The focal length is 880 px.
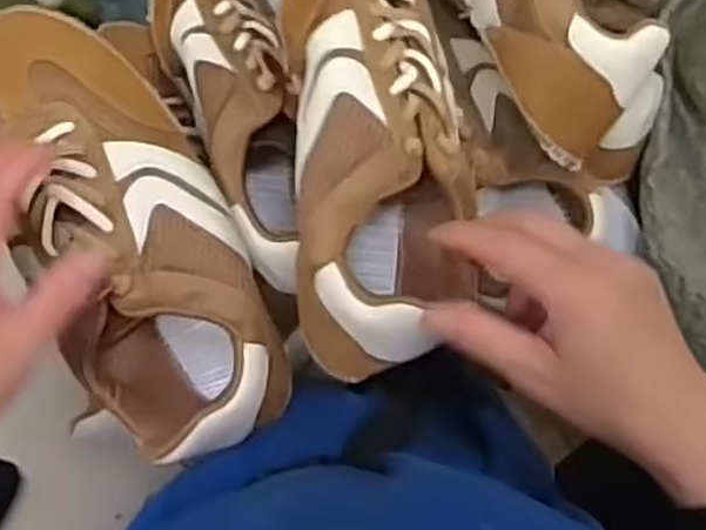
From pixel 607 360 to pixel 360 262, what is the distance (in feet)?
0.477

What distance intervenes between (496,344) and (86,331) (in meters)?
0.193

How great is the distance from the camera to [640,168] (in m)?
0.537

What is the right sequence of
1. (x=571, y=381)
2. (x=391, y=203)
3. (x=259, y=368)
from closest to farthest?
(x=571, y=381) < (x=259, y=368) < (x=391, y=203)

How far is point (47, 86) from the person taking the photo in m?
0.430

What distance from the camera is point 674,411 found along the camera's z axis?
362mm

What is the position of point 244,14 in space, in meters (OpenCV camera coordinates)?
(-0.061, -0.142, 0.493)

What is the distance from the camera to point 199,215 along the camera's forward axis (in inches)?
17.15

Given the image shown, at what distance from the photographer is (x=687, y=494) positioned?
36.4cm

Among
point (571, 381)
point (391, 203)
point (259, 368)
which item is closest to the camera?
point (571, 381)

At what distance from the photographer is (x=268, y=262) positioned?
0.449m

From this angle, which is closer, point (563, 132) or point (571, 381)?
point (571, 381)

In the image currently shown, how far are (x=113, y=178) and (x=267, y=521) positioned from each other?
18.7 centimetres

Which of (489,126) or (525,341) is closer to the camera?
(525,341)

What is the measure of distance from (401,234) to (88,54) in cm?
18.7

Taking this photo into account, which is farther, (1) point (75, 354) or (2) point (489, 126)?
(2) point (489, 126)

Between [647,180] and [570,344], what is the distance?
209mm

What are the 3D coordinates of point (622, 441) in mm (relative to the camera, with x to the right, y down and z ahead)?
(107, 70, 367)

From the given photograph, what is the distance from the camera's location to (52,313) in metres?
0.372

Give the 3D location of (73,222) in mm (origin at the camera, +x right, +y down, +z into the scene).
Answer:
(-137, -21, 425)

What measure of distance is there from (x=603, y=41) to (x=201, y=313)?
227mm

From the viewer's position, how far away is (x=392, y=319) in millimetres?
385

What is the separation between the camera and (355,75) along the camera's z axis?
396 millimetres
